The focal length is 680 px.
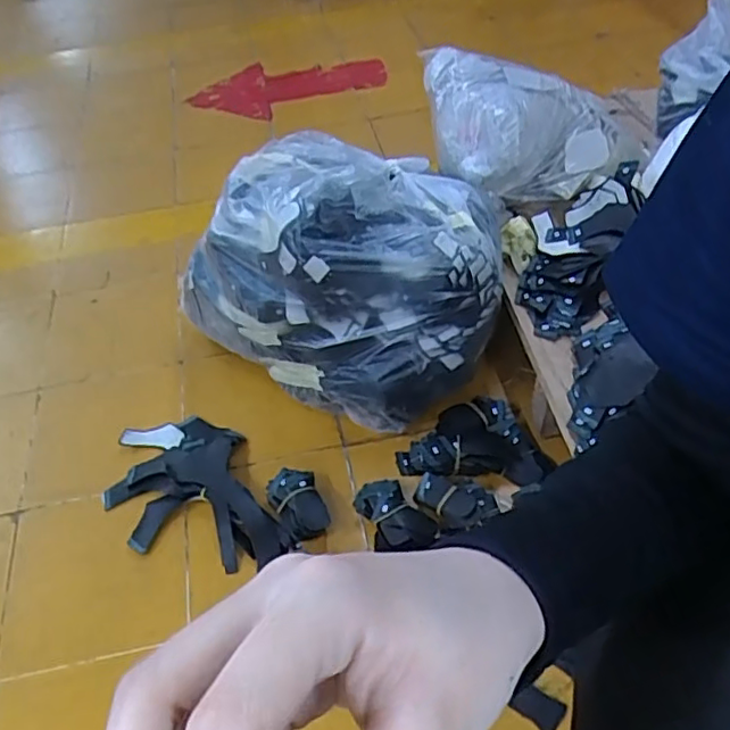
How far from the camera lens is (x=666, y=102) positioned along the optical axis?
901mm

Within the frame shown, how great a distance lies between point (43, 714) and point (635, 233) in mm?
663

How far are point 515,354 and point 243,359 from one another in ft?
1.188

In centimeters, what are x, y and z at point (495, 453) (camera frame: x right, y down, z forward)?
(15.4, 10.4, 80.0)

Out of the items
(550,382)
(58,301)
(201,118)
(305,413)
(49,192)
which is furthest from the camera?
(201,118)

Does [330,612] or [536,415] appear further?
[536,415]

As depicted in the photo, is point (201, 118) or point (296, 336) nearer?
point (296, 336)

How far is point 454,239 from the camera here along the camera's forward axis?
741 millimetres

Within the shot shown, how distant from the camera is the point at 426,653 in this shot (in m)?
0.180

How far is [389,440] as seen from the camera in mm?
846

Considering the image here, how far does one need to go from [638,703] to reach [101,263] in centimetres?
104.7

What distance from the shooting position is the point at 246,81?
1.564 meters

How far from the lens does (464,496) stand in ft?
2.476

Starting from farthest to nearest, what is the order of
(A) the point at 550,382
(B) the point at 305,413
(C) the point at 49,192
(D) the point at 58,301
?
1. (C) the point at 49,192
2. (D) the point at 58,301
3. (B) the point at 305,413
4. (A) the point at 550,382

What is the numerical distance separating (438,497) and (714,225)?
0.539 m

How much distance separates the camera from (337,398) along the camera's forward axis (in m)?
0.830

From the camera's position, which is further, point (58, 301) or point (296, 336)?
point (58, 301)

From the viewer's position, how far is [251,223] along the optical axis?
0.777 m

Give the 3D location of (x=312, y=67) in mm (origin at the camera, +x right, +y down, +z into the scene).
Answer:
(-130, -732, 1664)

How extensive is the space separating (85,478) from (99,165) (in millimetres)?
638

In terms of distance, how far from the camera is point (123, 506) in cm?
80.2

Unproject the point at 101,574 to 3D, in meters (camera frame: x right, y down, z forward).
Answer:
(-0.289, 0.230, 0.743)

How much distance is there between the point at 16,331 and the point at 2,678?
0.544 m
